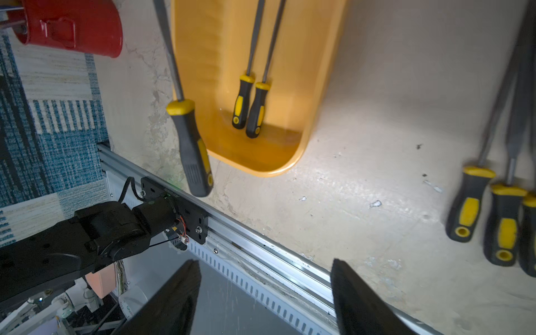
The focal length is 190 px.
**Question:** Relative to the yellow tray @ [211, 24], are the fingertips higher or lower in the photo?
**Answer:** lower

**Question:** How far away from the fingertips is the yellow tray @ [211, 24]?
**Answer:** 0.251 meters

